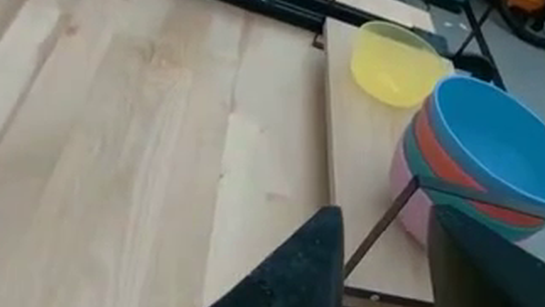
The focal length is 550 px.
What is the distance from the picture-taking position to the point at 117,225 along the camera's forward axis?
46.5cm

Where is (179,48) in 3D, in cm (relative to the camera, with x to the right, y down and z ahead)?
(-10.6, -12.3, 64.3)

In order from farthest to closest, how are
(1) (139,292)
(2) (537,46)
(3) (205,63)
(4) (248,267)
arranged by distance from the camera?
(2) (537,46), (3) (205,63), (4) (248,267), (1) (139,292)

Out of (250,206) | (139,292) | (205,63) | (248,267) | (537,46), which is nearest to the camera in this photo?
(139,292)

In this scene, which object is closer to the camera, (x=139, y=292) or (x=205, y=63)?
(x=139, y=292)

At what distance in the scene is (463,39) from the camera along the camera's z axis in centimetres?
284.5

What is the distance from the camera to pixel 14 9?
592mm

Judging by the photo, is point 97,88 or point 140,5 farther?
point 140,5

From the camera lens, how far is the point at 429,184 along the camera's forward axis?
350 millimetres

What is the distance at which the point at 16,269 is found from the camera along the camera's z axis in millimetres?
415

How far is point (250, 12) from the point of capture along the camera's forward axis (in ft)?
2.441

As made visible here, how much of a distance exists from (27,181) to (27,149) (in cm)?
3.5

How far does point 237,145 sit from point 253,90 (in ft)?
0.313

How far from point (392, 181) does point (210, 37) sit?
1.009 feet

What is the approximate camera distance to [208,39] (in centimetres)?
67.1

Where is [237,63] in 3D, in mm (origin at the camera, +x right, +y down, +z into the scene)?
(-41, -109, 660)

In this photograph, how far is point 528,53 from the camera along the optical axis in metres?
3.008

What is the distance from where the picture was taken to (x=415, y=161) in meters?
0.442

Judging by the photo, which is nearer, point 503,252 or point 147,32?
point 503,252

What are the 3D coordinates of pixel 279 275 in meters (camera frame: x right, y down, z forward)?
(0.001, 0.017, 0.075)

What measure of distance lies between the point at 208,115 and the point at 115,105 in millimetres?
93

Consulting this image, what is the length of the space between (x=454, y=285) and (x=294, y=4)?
2.382 ft

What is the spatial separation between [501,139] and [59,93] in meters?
0.420
